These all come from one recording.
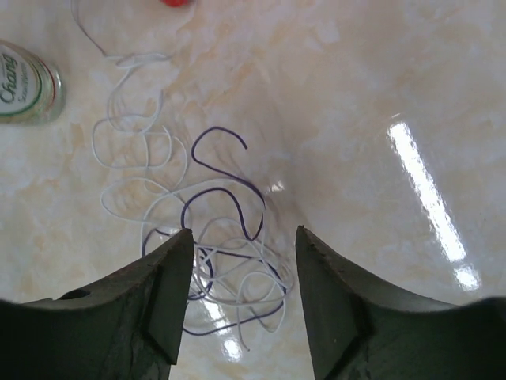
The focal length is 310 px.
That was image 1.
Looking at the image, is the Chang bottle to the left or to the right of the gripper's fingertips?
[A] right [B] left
B
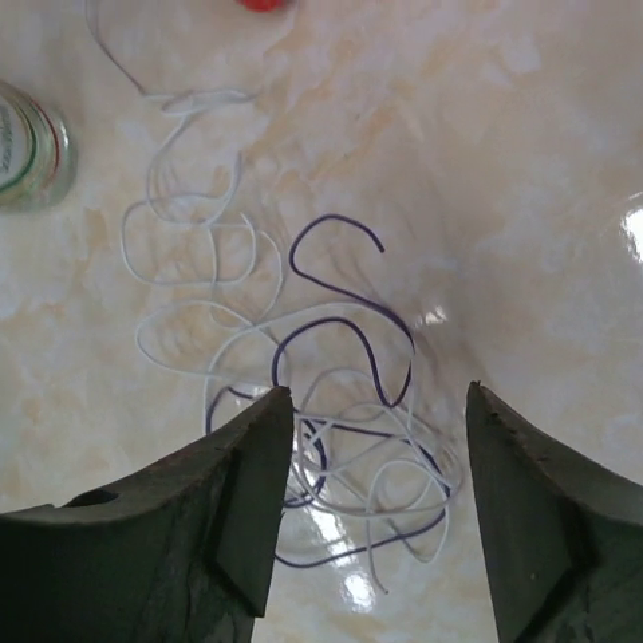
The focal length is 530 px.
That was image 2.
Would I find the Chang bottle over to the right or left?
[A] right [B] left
B
